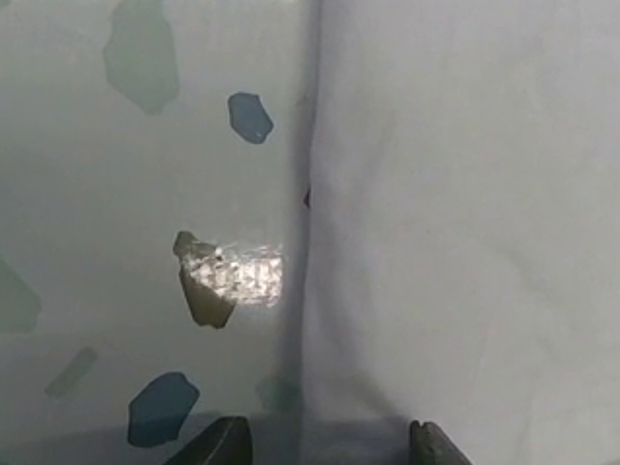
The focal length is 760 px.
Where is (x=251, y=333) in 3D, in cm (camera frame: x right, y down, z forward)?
(-1.1, 2.0, 14.8)

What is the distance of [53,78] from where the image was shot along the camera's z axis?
0.12 meters

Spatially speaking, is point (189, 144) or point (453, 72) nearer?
point (189, 144)

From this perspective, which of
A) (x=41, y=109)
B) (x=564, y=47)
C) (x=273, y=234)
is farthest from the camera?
(x=564, y=47)

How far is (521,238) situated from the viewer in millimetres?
172

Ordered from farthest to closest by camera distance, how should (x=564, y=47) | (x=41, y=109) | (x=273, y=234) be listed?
(x=564, y=47)
(x=273, y=234)
(x=41, y=109)

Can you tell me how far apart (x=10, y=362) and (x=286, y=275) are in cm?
5.2

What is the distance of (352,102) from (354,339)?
4.7cm

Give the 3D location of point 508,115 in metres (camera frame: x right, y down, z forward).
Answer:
(0.043, -0.025, 0.165)

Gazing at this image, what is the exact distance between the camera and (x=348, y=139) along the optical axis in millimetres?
149

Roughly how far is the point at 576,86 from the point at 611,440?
94 millimetres

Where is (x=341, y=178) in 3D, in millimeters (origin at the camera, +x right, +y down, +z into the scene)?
(6, -10, 149)

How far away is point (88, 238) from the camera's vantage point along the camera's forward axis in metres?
0.13

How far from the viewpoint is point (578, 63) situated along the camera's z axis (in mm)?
171

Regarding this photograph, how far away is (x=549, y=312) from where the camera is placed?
17.8 centimetres

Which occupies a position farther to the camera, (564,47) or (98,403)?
(564,47)

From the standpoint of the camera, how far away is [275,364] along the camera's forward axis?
151mm

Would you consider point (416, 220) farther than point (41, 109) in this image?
Yes

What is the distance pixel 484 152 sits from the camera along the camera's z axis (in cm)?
16.3

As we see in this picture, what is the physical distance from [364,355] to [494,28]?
73 millimetres

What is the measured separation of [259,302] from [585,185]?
0.281 feet

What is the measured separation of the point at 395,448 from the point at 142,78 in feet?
0.29

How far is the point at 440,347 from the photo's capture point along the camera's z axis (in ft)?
0.53
